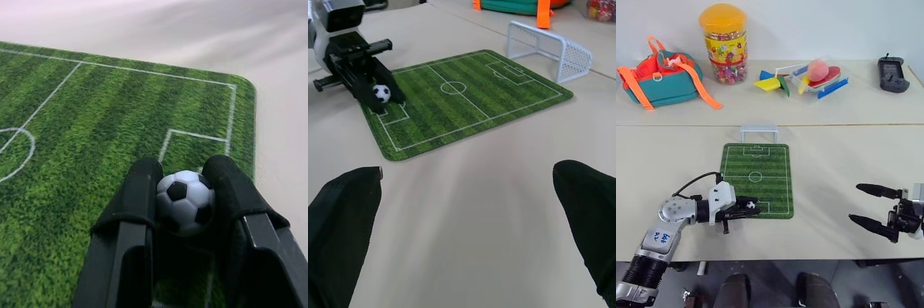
Distance of the surface at (97, 93) from the lens?
about 15.0 cm

The soccer ball @ (183, 199) from the surface at (170, 61), distance?
about 12.4 cm

Please tell me the depth of the soccer ball @ (183, 199) as seen from the camera.
about 7.7 cm

